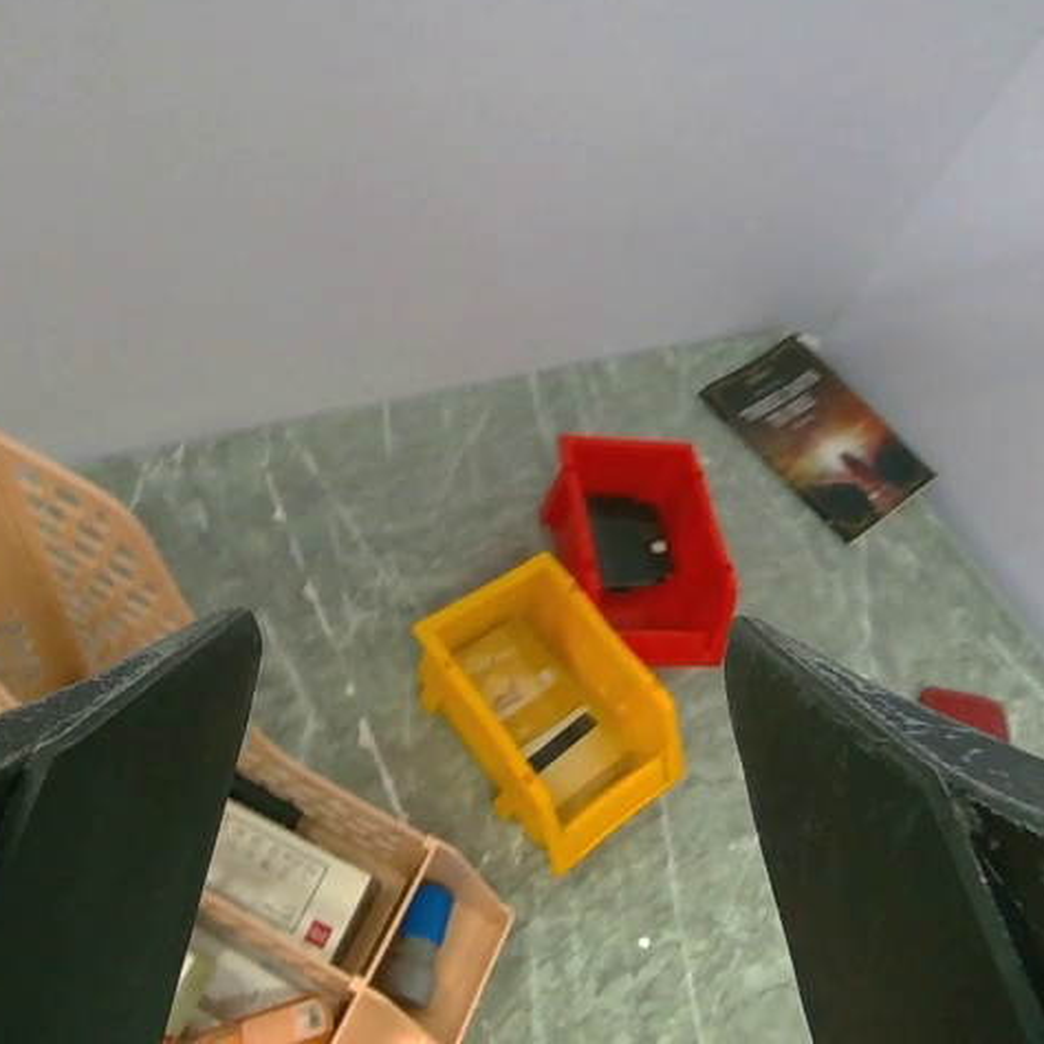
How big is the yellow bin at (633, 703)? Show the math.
True size ≈ 18.4 cm
Edge pixels: (460, 600), (633, 814)
Size in the image = √((633 - 460)² + (814 - 600)²) = 275 px
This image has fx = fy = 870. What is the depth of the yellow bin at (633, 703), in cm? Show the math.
Distance from the camera = focal length × true size / size in the image = 870 × 18.4 / 275 = 58.2 cm
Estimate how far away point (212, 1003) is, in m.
0.47
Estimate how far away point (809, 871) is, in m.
0.11
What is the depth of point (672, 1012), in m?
0.54
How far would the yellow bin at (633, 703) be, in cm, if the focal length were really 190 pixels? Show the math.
Distance from the camera = focal length × true size / size in the image = 190 × 18.4 / 275 = 12.7 cm
